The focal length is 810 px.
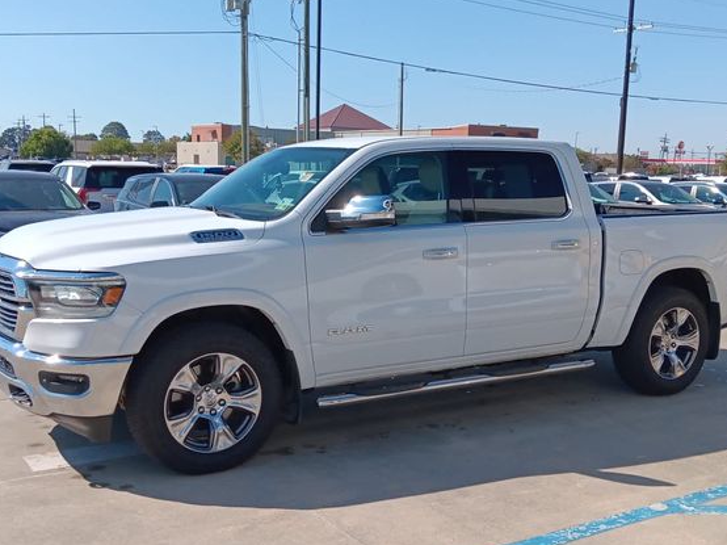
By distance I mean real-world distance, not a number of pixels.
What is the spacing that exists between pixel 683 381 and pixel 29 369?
5.04m

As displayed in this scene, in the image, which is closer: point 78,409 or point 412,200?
point 78,409

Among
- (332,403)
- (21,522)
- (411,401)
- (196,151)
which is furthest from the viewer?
(196,151)

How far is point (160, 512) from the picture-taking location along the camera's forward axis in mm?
4265

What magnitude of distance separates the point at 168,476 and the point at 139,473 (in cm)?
19

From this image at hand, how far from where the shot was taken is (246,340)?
4.79m

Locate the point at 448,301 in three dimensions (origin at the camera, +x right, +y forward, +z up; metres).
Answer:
(0.56, 5.37, -0.19)

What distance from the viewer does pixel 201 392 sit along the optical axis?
4705mm

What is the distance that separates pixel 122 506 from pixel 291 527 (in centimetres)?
96

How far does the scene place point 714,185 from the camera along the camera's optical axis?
69.6ft

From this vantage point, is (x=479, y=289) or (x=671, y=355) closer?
(x=479, y=289)

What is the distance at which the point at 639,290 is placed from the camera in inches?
248

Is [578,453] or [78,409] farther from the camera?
[578,453]

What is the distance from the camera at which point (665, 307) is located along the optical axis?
256 inches

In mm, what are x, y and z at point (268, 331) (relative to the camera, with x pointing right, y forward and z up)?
(-593, 5037, -369)

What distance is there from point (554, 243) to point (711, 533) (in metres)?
2.34

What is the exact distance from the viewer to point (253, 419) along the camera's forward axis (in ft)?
15.9

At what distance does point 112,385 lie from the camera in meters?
4.41

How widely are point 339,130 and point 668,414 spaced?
68248 mm

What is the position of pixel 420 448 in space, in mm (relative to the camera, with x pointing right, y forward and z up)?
(378, 5324, -1164)

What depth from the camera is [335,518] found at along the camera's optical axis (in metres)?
4.24

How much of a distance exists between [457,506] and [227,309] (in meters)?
1.75

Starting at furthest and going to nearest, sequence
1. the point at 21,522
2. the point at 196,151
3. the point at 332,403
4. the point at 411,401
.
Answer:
the point at 196,151 > the point at 411,401 > the point at 332,403 > the point at 21,522
